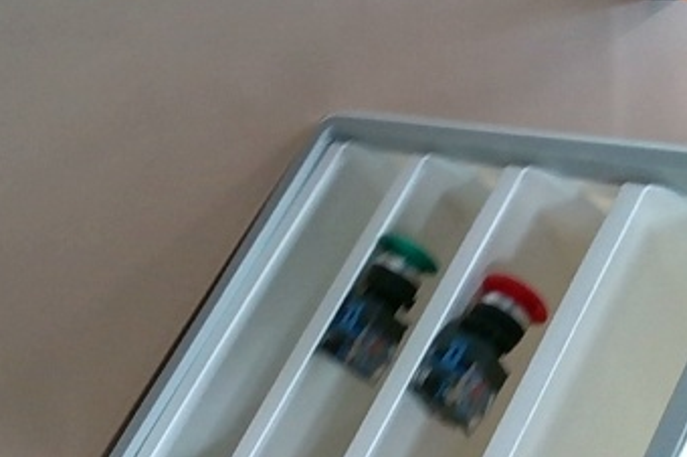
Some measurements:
<question>How wide does the hand have to open to take the green-capped button located at (376, 298)? Round it.</question>
<answer>Something like 3 centimeters.</answer>
<question>what length is the green-capped button located at (376, 298)
Round it.</question>
<answer>It's 8 centimeters long.</answer>
<question>How far is it from the red-capped button located at (481, 342) over to the green-capped button located at (376, 298)? Round it.</question>
<answer>Estimated: 7 centimeters.</answer>
<question>Find the distance between the red-capped button located at (481, 342) and the camera. Round it.</question>
<answer>Looks like 39 centimeters.</answer>
